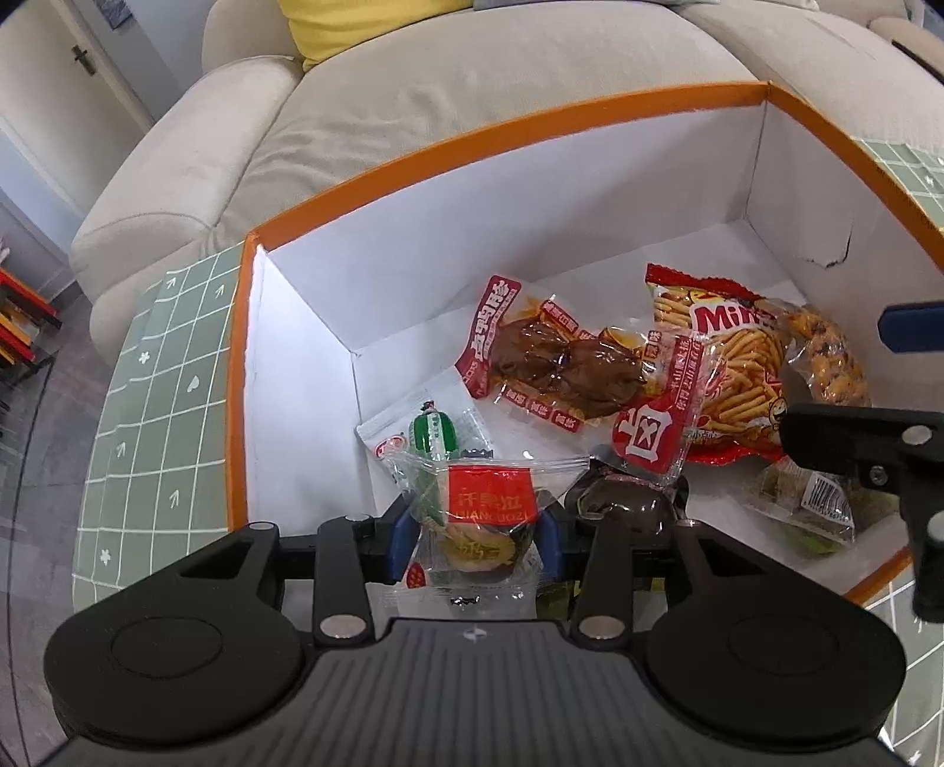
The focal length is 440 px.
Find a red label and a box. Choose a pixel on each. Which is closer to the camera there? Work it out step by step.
Red label: at (479, 518), depth ≈ 12.0 cm
Box: at (412, 158), depth ≈ 16.9 cm
Comparison: 12.0 < 16.9
Closer: red label
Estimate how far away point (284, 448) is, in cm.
15.4
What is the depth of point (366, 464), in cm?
22.6
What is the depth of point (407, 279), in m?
0.229
